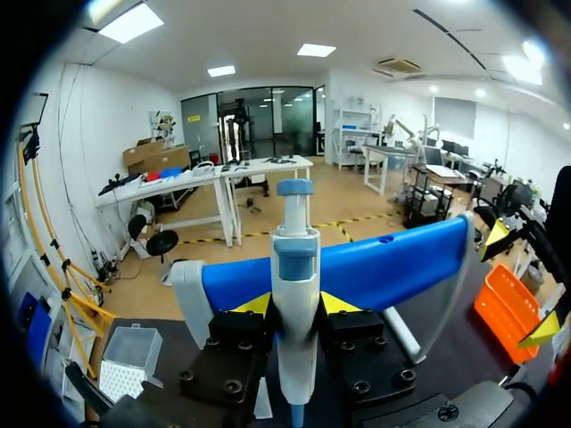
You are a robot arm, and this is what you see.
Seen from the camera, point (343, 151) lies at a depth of 4.05 metres.
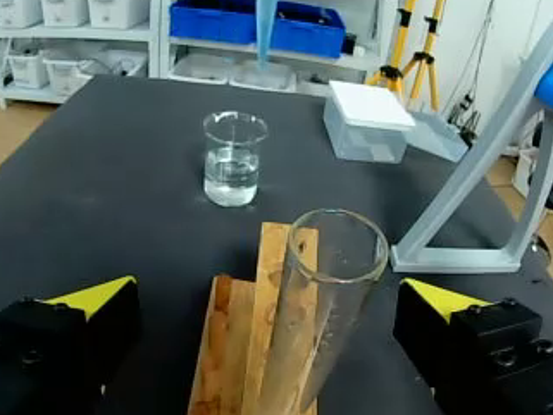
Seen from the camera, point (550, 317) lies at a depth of 0.30 metres.
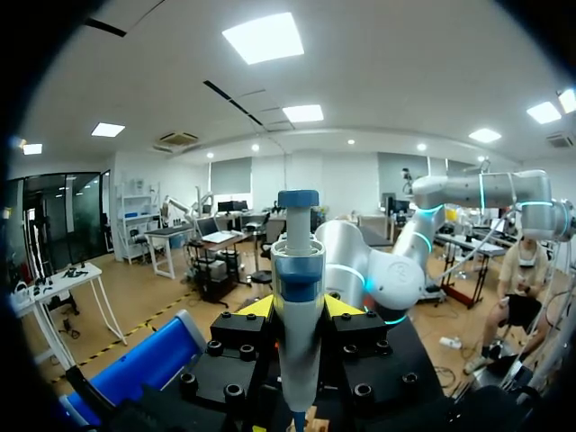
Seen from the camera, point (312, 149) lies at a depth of 5.04 metres.
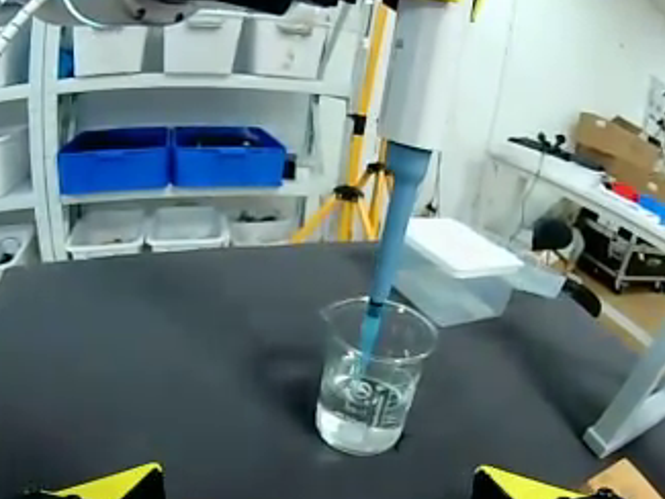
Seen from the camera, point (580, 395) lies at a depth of 0.33 metres.
